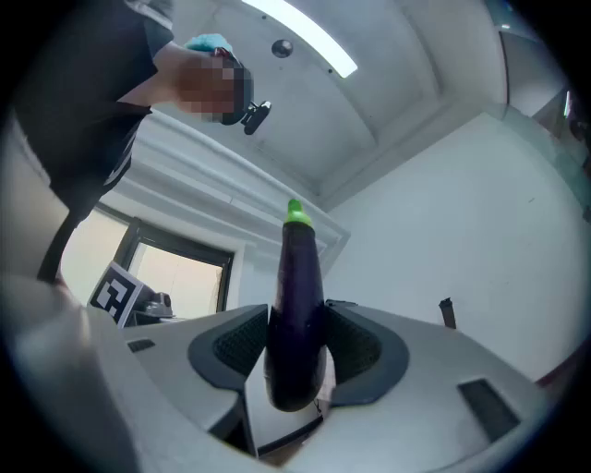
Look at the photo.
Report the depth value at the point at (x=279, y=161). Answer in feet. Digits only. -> 6.8
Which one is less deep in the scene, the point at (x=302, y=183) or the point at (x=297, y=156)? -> point at (x=297, y=156)
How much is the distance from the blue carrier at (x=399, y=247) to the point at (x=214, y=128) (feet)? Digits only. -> Can't see any blue carrier
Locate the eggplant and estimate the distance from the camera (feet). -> (x=296, y=304), 0.3 feet
